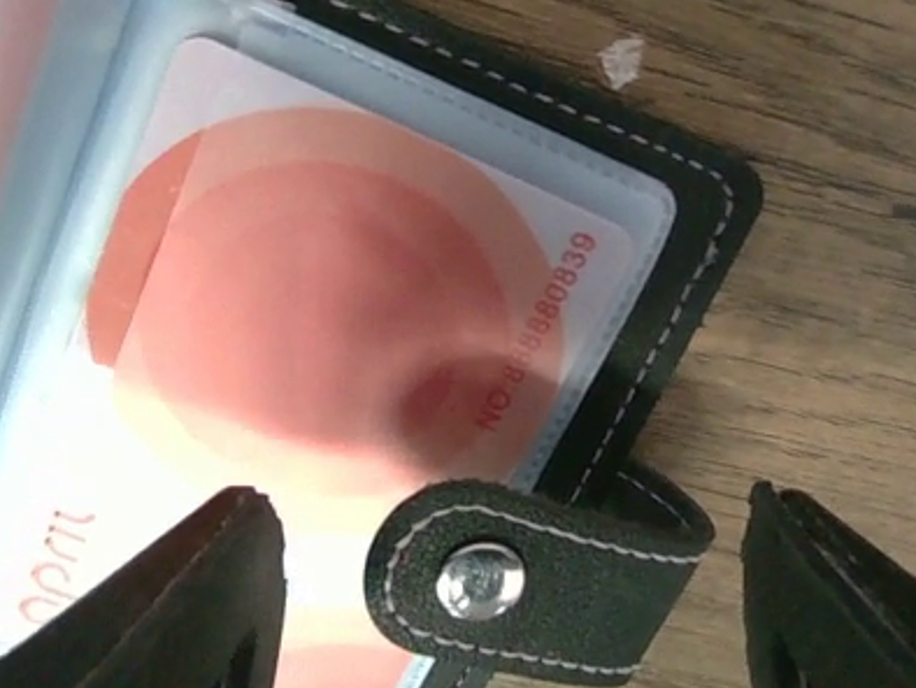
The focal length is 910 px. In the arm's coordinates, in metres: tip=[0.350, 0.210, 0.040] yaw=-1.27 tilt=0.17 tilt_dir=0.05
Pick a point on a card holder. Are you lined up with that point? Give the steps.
Card holder: pixel (594, 519)
Going straight down, the gripper lands at: (514, 528)
Gap right in the image ≈ 0.010 m
Gap up in the image ≈ -0.001 m
Image right, in the arm's axes = (cos(yaw), sin(yaw)) = (cos(-1.27), sin(-1.27)) = (0.296, -0.955)
Image up, in the arm's axes = (-sin(yaw), cos(yaw)) = (0.955, 0.296)
Move = gap right * image right + gap up * image up = 0.010 * (0.296, -0.955) + (-0.001) * (0.955, 0.296) = (0.002, -0.010) m
Target = tip + move = (0.350, 0.210) + (0.002, -0.010) = (0.352, 0.200) m
Length of the move = sqrt(0.002^2 + (-0.010)^2) = 0.010 m
Lined up (within 0.02 m)? 0.010 < 0.02, so yes
